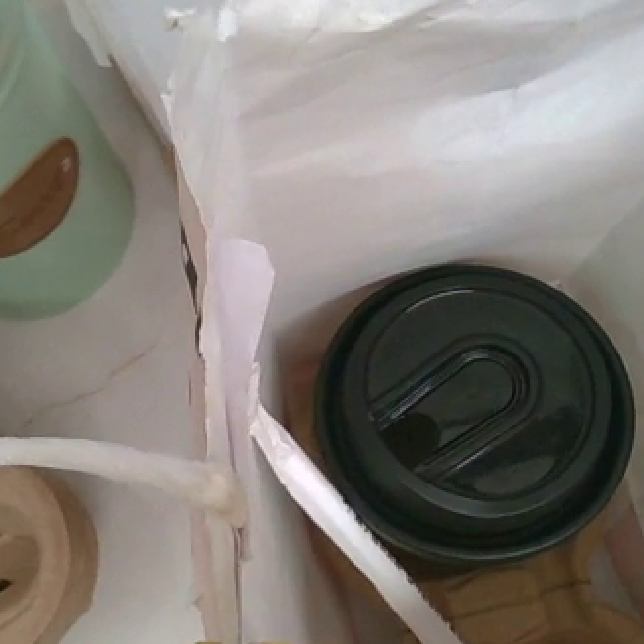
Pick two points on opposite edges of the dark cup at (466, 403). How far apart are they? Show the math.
Actual span ≈ 8.4 cm
Edge pixels: (380, 289), (566, 537)
Apparent span = √((566 - 380)² + (537 - 289)²) = 310 px
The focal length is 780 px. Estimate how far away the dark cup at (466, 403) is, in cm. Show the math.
Depth = focal length · actual span / apparent span = 780 · 8.4 / 310 = 21.1 cm
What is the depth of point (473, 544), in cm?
20.9
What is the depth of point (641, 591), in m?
0.258
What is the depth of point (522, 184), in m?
0.196
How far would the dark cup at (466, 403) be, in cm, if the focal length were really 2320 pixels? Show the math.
Depth = focal length · actual span / apparent span = 2320 · 8.4 / 310 = 62.9 cm
